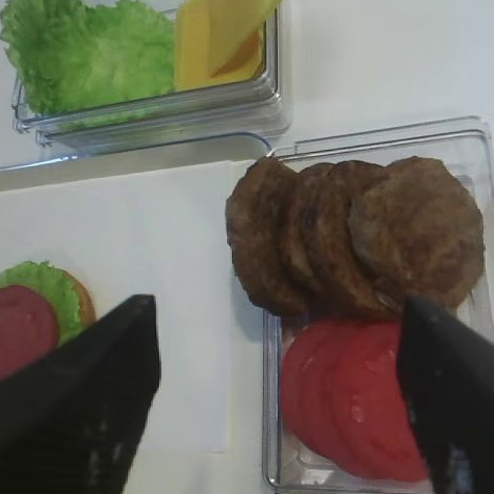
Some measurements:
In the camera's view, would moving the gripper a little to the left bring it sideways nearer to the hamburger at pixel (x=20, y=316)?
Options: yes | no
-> yes
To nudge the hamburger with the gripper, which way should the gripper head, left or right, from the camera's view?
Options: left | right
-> left
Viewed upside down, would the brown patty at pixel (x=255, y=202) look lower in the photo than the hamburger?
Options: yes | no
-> yes
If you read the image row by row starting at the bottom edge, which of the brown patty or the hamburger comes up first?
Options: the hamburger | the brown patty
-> the hamburger
